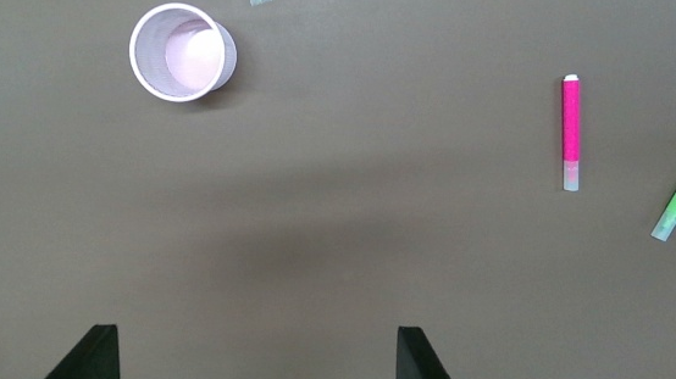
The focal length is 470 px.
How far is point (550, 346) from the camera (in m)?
0.583
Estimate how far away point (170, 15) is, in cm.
45.3
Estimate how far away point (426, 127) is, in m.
0.538
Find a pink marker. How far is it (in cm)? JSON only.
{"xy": [571, 85], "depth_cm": 51.6}
